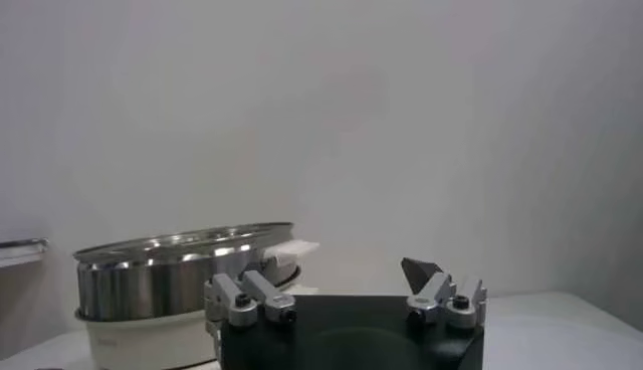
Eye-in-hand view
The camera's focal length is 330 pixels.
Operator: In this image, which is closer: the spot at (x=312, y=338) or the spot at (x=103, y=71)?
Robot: spot at (x=312, y=338)
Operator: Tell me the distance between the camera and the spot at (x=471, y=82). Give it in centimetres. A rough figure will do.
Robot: 69
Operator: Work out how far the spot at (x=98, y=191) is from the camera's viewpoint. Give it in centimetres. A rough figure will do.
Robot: 87
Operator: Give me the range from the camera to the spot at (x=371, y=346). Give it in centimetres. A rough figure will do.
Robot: 13
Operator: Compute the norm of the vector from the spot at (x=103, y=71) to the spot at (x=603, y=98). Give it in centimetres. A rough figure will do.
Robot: 117
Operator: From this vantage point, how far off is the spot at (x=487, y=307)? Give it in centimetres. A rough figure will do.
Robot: 63
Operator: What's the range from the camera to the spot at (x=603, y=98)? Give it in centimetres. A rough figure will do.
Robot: 65
